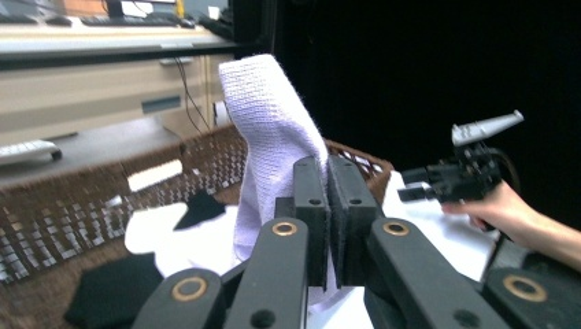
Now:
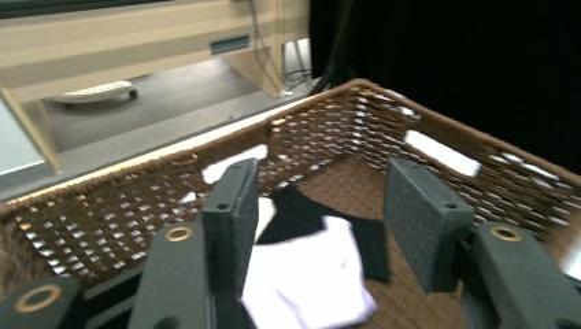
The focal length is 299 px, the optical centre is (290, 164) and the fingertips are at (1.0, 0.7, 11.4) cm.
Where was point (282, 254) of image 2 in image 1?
[194, 234]
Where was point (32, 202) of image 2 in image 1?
out of view
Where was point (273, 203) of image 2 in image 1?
[186, 204]
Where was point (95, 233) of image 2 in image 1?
[32, 227]
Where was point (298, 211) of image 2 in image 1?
[205, 206]
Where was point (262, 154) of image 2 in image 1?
[178, 168]
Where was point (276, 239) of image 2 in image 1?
[188, 224]
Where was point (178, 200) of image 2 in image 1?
[106, 202]
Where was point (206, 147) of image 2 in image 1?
[130, 158]
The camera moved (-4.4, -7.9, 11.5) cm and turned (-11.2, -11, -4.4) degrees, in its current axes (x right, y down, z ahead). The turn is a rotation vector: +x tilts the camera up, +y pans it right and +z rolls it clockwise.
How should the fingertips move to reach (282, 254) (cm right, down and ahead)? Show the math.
Match in image 1: (194, 234)
Lens distortion: small
Corrected for the turn = (194, 234) rotated by (11.2, 11, 4.4) degrees = (253, 168)
Disparity in y = 168 − 254 = -86 px
Pixels from centre = 168 − 164 = 4 px
Depth = (focal length × move down − pixels from centre × move ahead) / disparity = (299 × (-7.9) − 4 × 11.5) / (-86) = (-2362.1 − 46) / (-86) = -2408.1 / (-86) = 28.0 cm
Right of the camera = (x − centre x) × depth / focal length = (282 − 290) × 28.0 / 299 = -0.7 cm
Down from the camera = (y − centre y) × depth / focal length = (254 − 164) × 28.0 / 299 = 8.4 cm
Offset = (right, down, depth) − fingertips = (-0.7, 8.4, 28.0) − (1.0, 0.7, 11.4) = (-1.7, 7.7, 16.6) cm
Between the fingers? no
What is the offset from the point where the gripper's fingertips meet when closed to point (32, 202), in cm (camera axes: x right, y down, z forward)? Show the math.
Match in image 1: out of view, so can't triangulate
Depth by eye ≈ 21.4 cm
Right of the camera ≈ -18.8 cm
Down from the camera ≈ 2.7 cm
Offset = (right, down, depth) − fingertips = (-18.8, 2.7, 21.4) − (1.0, 0.7, 11.4) = (-19.8, 2.0, 10.0) cm
Between the fingers? no
